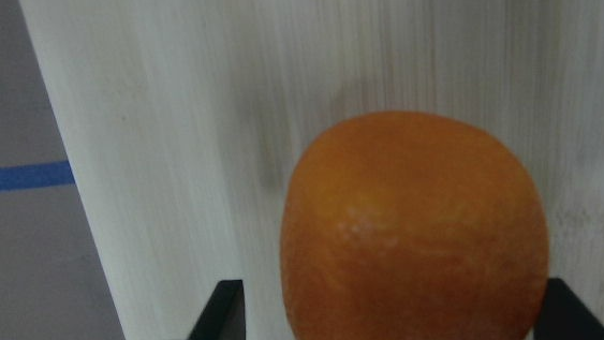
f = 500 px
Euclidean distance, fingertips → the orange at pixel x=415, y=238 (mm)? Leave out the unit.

57

